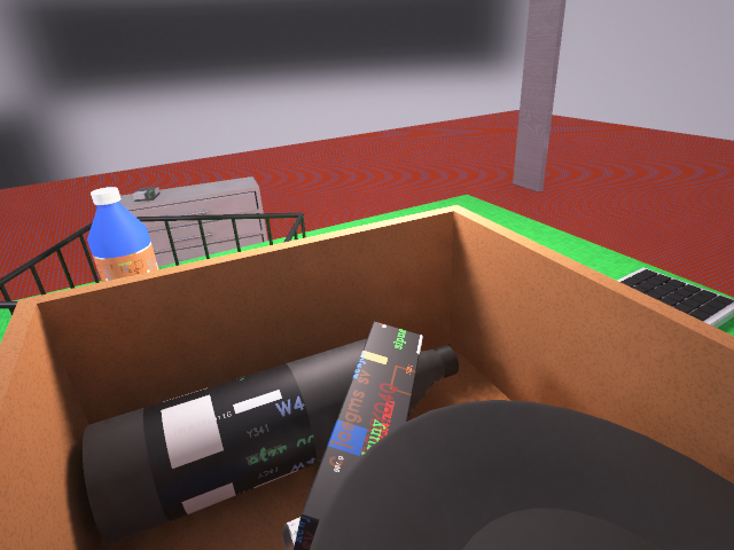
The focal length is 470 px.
camera proximity the spot at (x=401, y=454) vs the bottle @ (x=224, y=439) - the spot at (x=401, y=454)
line length the spot at (x=106, y=361) to the bottle @ (x=224, y=439) - 13.2 cm
the spot at (x=608, y=541) z distance from camera - 22.9 cm
d(the spot at (x=401, y=454), the spot at (x=512, y=548)) - 6.4 cm
camera depth of the spot at (x=106, y=361) - 39.4 cm
closest between the spot at (x=90, y=482) and the spot at (x=514, y=466) - the spot at (x=514, y=466)
depth of the spot at (x=420, y=299) - 51.4 cm
